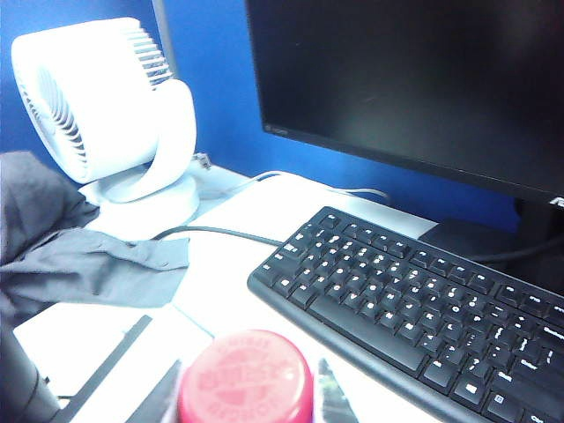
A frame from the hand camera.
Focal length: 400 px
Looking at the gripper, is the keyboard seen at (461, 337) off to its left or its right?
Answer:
Right
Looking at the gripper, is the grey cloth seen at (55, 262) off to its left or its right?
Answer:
Left
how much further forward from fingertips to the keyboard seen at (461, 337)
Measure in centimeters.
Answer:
Approximately 16.9 cm
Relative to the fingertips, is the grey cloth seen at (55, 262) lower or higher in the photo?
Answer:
Higher
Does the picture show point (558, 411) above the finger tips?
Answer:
No
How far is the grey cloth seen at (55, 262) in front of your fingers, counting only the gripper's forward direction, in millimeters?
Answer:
Approximately 271 mm
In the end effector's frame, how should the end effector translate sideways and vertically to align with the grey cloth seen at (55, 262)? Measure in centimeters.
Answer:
24.4 cm left, 19.1 cm down
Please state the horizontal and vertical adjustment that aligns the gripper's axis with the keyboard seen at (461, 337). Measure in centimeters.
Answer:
14.9 cm right, 18.1 cm down
